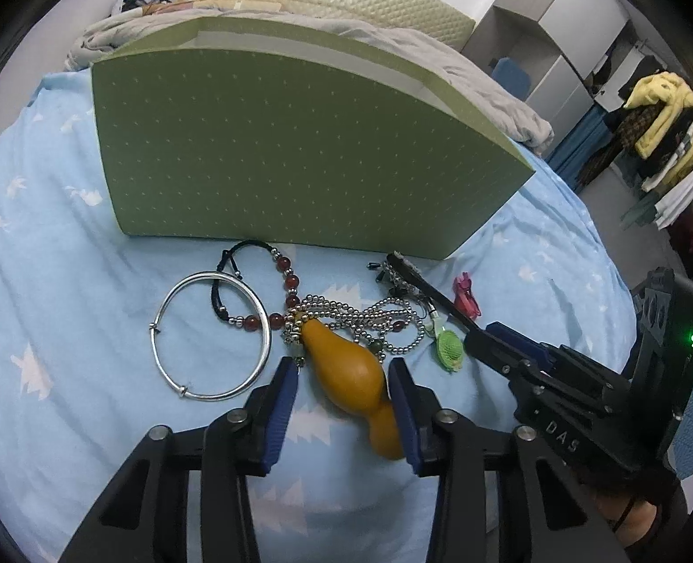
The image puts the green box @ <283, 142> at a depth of 10.8 centimeters.
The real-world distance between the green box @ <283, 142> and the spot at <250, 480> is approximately 15.0 centimeters.
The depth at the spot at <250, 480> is 9.0 centimeters.
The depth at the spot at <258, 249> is 15.6 centimeters.
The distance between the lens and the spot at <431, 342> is 16.3 centimeters.
